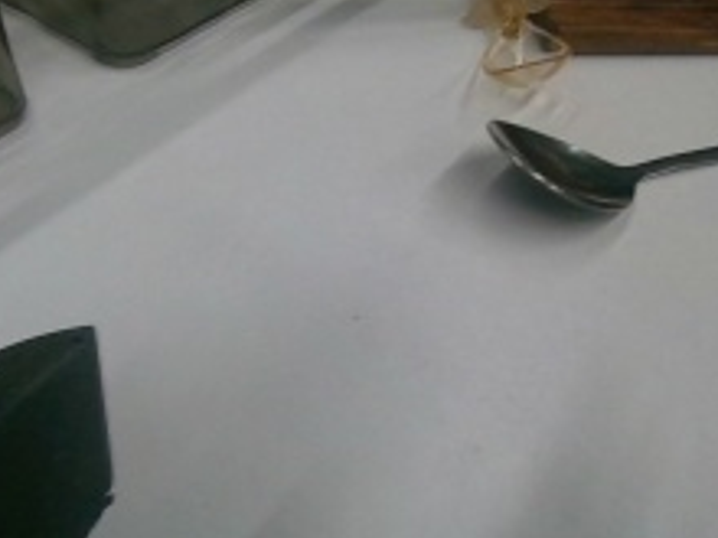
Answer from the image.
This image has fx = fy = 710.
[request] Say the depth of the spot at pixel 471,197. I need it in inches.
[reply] Around 7.5 in.
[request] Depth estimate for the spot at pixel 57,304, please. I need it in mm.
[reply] Around 156 mm.
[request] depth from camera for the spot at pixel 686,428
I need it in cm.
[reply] Around 15.0 cm.
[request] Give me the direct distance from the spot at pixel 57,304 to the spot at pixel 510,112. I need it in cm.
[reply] Around 13.9 cm.
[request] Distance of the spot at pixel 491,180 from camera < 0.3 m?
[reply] Yes.
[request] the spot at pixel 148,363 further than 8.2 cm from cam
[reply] Yes.
